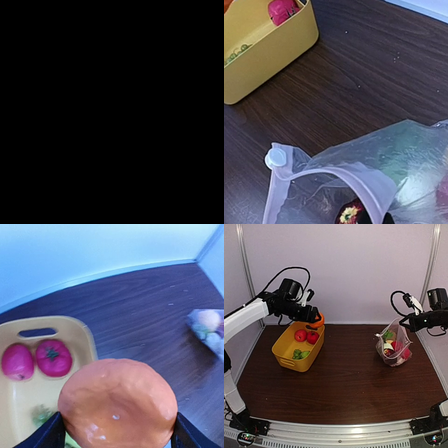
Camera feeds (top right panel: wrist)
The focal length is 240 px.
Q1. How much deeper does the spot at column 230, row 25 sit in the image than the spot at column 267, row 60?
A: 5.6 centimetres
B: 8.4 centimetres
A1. B: 8.4 centimetres

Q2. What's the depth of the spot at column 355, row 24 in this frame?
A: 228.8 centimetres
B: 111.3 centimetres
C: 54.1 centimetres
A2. C: 54.1 centimetres

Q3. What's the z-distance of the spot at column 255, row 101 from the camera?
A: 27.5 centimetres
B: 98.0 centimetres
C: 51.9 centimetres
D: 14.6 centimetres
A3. C: 51.9 centimetres

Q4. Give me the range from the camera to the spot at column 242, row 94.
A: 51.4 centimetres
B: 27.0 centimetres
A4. A: 51.4 centimetres

